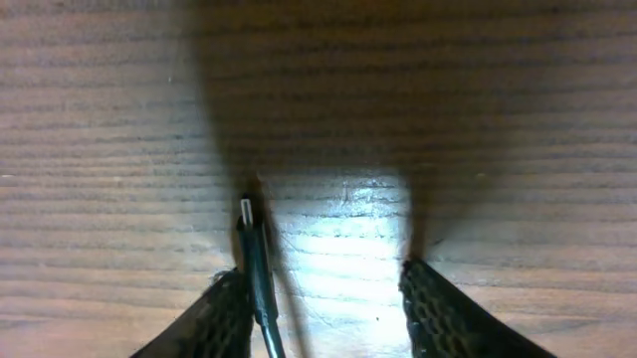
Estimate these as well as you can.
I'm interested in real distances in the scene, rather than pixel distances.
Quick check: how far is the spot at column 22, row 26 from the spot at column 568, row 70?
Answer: approximately 4.3 inches
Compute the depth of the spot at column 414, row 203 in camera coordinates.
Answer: approximately 3.2 inches
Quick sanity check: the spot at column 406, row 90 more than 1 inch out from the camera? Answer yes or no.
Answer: yes
